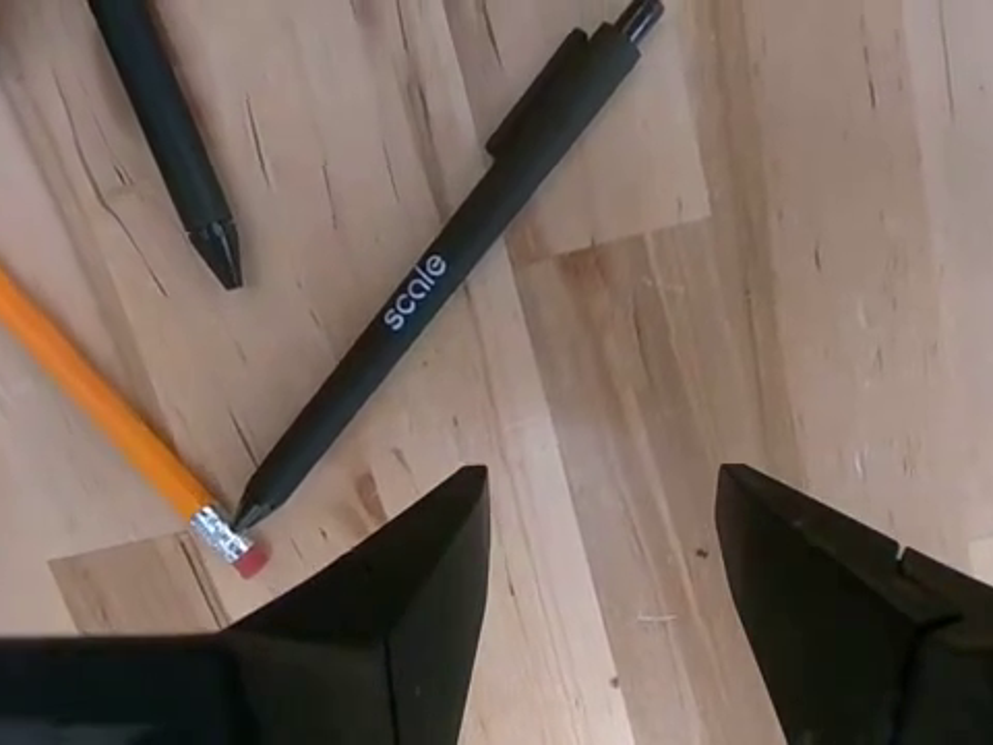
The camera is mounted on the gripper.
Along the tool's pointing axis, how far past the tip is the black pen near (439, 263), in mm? 41 millimetres.
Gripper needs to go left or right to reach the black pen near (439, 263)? Left.
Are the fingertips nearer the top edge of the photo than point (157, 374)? No.
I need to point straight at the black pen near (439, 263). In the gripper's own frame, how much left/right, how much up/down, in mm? Left by 33 millimetres; up by 29 millimetres.
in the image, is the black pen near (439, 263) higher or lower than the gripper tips Higher.
